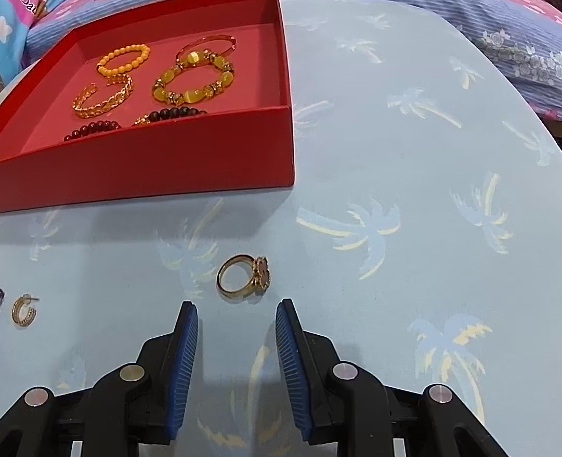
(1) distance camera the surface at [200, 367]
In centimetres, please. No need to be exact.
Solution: The estimated depth of the surface at [200, 367] from the camera is 12 centimetres.
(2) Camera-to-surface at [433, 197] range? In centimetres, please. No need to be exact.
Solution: From the lens, the surface at [433, 197] is about 16 centimetres away.
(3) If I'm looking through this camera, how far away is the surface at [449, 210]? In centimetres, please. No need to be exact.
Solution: The distance from the camera to the surface at [449, 210] is 16 centimetres.
